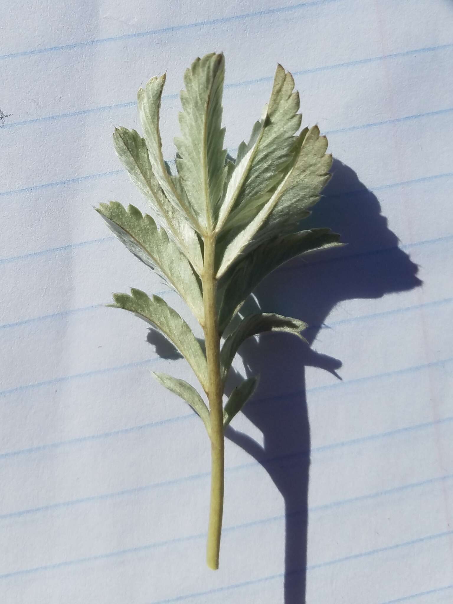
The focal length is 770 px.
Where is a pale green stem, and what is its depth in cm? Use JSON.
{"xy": [214, 402], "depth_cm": 9.9}
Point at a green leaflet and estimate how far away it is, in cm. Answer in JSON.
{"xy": [202, 138], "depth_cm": 9.0}
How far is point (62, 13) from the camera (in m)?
0.112
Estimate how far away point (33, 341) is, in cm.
11.1
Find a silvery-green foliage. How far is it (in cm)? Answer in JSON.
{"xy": [217, 213], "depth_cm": 9.4}
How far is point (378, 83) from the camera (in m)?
0.112
